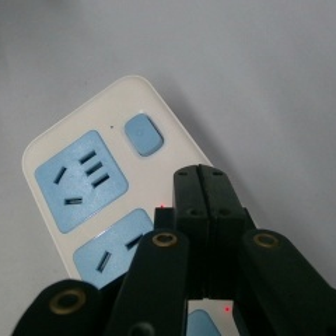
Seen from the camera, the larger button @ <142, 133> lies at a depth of 12.5 cm.
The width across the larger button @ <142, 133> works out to 1.1 cm.
